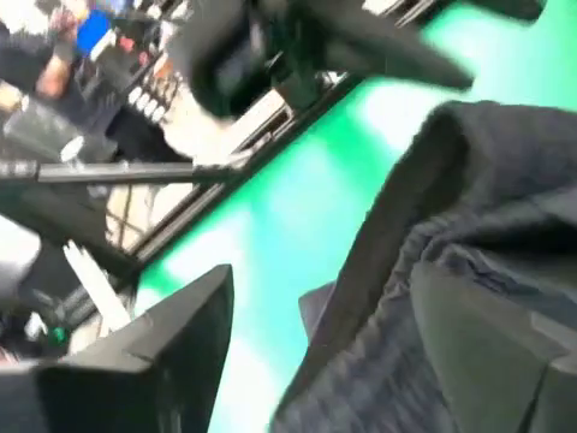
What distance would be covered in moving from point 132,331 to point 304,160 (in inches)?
16.72

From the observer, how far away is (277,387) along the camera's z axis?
0.31 meters

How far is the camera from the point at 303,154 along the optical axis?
1.601ft

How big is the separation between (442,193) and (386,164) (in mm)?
116

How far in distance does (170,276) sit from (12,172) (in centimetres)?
23.3

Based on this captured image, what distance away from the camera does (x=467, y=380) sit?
0.08 metres

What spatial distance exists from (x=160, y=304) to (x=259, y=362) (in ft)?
0.94

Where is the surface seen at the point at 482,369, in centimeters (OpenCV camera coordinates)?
(3.8, 3.0, 7.6)

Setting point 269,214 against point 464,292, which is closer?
point 464,292

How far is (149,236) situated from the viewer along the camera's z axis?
0.59 m

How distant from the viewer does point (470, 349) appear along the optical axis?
79 mm

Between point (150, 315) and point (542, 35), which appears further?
point (542, 35)

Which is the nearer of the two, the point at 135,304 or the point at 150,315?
the point at 150,315

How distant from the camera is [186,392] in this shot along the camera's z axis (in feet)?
0.22

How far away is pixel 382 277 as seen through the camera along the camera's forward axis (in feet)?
0.92

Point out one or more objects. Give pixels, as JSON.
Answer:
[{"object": "cloth", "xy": [470, 217]}]

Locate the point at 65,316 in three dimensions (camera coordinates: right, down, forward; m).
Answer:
(-0.367, 0.165, 0.635)

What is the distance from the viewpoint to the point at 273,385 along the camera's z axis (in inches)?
12.35
